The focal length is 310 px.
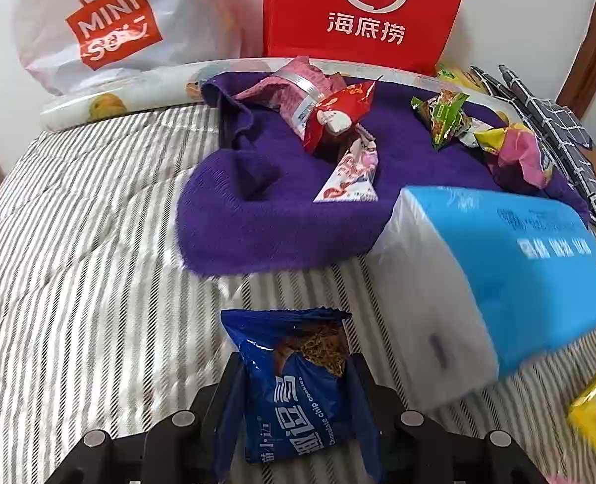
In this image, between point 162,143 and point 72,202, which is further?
point 162,143

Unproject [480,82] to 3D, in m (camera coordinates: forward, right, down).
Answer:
(0.417, 0.319, -0.297)

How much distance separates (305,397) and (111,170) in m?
0.219

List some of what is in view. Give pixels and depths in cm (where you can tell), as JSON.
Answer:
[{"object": "striped bedding", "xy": [54, 287], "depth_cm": 13.4}, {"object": "red paper bag", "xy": [366, 0]}, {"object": "blue tissue pack", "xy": [500, 282], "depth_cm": 9.0}, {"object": "purple towel", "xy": [252, 217], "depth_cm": 13.1}, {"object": "blue cookie packet", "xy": [297, 386], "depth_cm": 9.9}]

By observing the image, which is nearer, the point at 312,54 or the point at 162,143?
the point at 162,143

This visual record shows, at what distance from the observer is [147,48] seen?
24.1 cm

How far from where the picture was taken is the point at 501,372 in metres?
0.072

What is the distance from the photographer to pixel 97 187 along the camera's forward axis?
0.635 feet

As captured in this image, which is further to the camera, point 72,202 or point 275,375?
point 72,202

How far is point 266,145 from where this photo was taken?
22.5 centimetres

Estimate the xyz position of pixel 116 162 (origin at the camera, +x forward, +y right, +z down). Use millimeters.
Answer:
(214, -148, -71)

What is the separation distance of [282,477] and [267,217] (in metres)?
0.108

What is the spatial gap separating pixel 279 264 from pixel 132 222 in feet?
0.331

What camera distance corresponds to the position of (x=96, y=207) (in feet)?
0.591

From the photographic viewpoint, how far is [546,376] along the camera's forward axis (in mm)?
123

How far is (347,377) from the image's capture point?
0.102 m

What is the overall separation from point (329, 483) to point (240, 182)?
143mm

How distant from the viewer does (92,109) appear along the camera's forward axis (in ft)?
0.794
